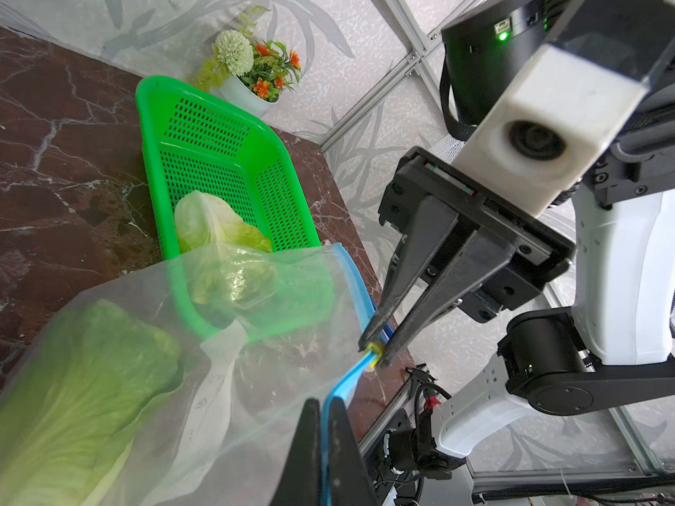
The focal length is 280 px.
Compute the depth of the spot at pixel column 253, row 156 in camera coordinates. Answer in centimeters. Digits only.
Answer:
56.8
Now determine: the spot at pixel column 212, row 91 or the spot at pixel column 517, row 372, which is farther from the camera?
Answer:
spot at pixel column 212, row 91
Given the spot at pixel column 153, row 58 and the spot at pixel column 317, row 489, return the one closer to the camera.
Answer:
spot at pixel column 317, row 489
Straight-line distance, the spot at pixel column 317, row 489 to the spot at pixel column 545, row 158 in centimeters? Digits only.
Answer:
11.7
